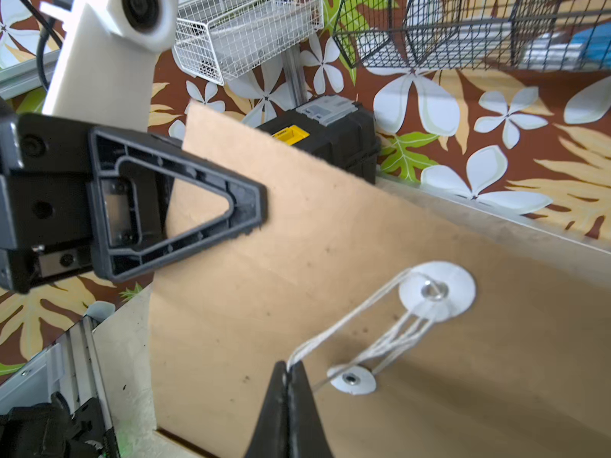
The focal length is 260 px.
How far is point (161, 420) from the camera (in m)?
0.222
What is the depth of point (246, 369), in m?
0.147
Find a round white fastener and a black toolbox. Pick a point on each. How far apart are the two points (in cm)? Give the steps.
Round white fastener: pixel (438, 299), depth ≈ 9.0 cm
Black toolbox: pixel (329, 126), depth ≈ 50.4 cm
Offset in the image plane ≈ 21.2 cm
Depth offset = 50.4 - 9.0 = 41.4 cm
Total distance = √(offset in the image plane² + depth offset²) = √(21.2² + 41.4²) = 46.5 cm
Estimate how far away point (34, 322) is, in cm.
52.2
